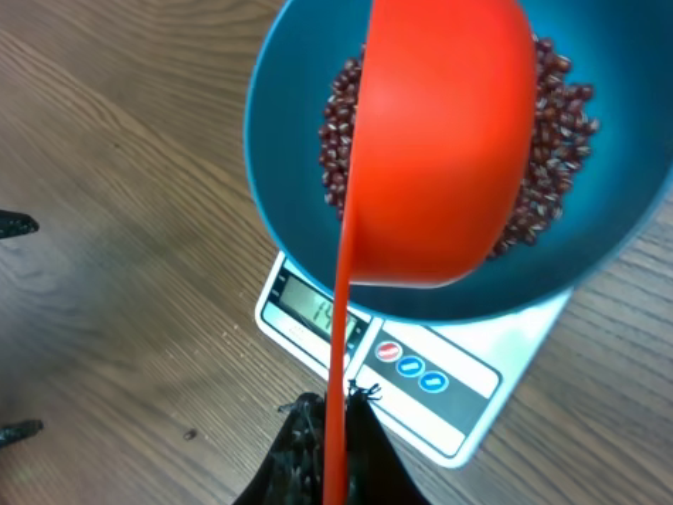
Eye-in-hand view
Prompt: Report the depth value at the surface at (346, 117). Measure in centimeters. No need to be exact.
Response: It's roughly 23 centimeters from the lens.

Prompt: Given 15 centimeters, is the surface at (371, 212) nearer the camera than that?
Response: Yes

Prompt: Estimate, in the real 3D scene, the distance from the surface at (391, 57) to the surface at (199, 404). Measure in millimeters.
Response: Around 298 millimeters.

